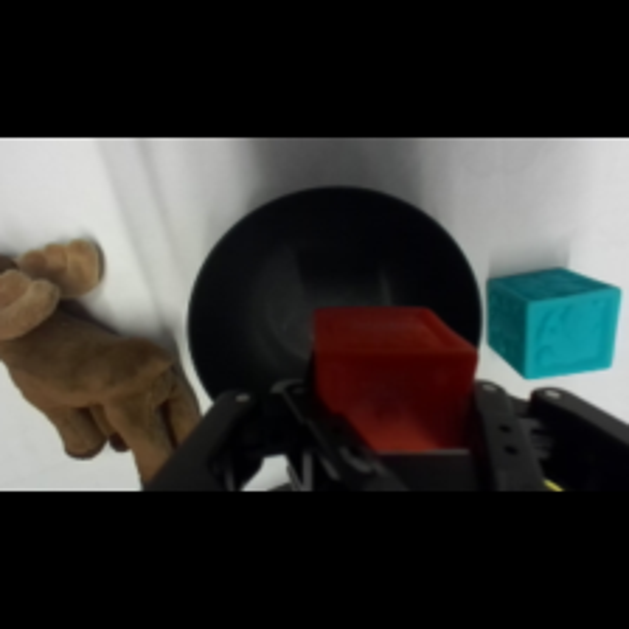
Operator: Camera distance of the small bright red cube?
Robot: Its depth is about 0.111 m.
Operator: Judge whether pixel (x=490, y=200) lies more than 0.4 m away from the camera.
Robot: no
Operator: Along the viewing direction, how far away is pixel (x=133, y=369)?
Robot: I'd say 0.221 m.
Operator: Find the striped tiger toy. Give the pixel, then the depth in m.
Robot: I can't spot any striped tiger toy.
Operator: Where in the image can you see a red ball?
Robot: The camera can't see the red ball from here.
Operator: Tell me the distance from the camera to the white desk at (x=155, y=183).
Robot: Looks like 0.229 m.
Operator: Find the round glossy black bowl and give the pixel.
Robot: (x=231, y=301)
